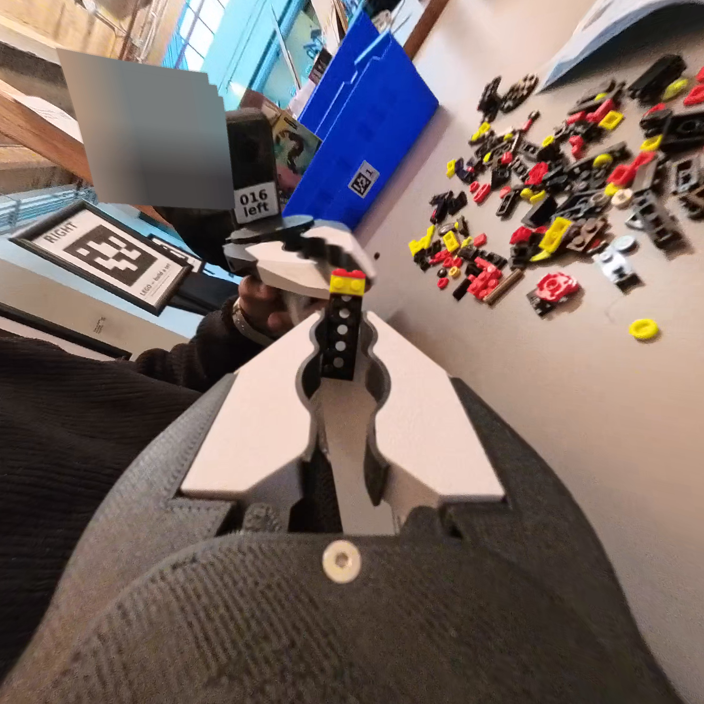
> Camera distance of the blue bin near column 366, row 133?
about 41.0cm
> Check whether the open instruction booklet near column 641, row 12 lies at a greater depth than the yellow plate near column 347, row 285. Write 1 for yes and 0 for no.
1
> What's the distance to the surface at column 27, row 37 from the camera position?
about 283.4cm
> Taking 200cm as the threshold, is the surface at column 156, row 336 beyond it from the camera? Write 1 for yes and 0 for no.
1
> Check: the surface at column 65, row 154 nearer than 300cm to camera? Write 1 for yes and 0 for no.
1
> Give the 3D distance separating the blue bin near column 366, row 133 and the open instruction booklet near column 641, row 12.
about 29.8cm
